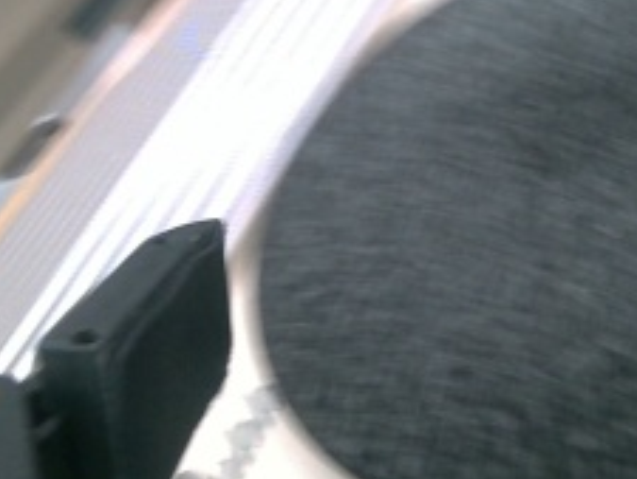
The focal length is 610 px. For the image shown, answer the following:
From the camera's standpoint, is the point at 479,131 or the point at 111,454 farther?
the point at 479,131

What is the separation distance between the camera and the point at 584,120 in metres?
0.193

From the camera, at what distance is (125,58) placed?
0.492 meters

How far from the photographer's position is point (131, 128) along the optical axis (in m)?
0.409

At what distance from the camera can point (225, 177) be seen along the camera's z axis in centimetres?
31.5

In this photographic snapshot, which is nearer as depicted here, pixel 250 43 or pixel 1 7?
pixel 250 43

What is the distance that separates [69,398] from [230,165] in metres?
0.255

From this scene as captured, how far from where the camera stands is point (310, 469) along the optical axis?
0.194 m

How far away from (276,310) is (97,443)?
0.152 meters

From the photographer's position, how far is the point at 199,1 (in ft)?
1.545

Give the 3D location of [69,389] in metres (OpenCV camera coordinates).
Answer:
(-0.026, 0.016, 0.070)

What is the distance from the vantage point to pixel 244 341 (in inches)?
9.50

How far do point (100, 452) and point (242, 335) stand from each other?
0.173 m

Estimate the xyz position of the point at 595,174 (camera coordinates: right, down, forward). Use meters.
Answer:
(0.086, -0.020, 0.180)

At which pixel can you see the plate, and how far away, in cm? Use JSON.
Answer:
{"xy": [612, 230], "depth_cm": 16.8}

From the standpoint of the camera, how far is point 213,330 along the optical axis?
9.7 cm

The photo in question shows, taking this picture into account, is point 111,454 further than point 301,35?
No
